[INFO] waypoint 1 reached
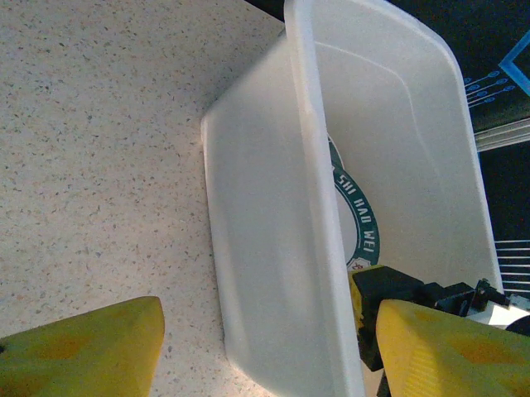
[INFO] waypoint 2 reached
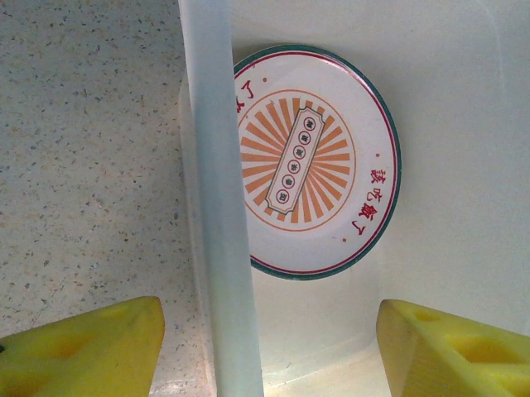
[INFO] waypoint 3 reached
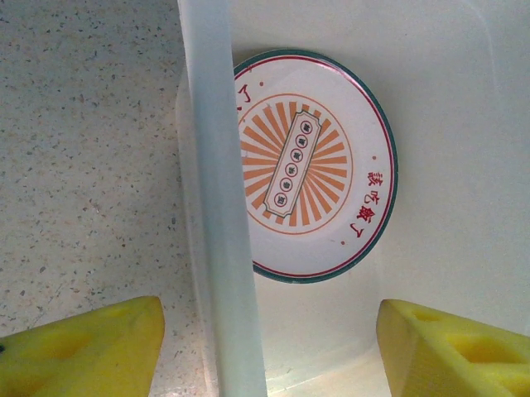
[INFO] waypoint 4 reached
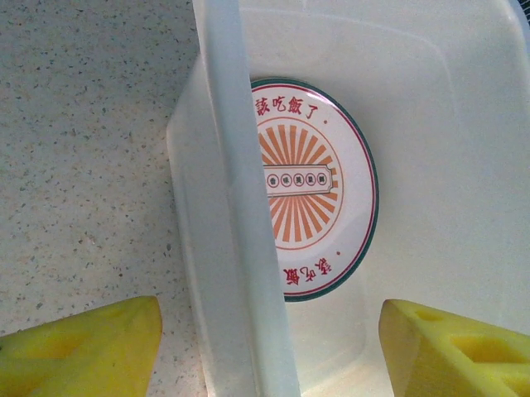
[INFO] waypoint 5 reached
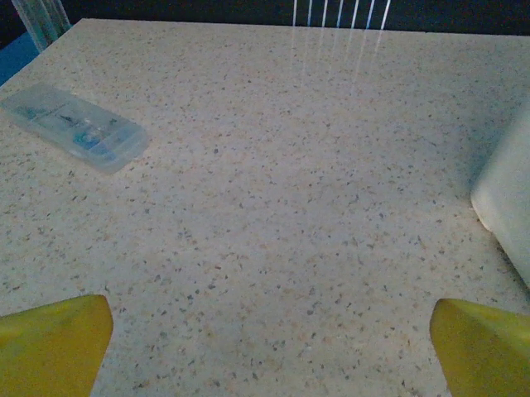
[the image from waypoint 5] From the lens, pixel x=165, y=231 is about 19cm away.
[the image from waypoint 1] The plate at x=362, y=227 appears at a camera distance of 36cm.
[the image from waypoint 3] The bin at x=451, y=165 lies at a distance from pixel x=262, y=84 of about 16cm.
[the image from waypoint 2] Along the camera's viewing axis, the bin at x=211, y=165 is 9cm out.
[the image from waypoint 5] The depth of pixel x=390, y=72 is 33cm.
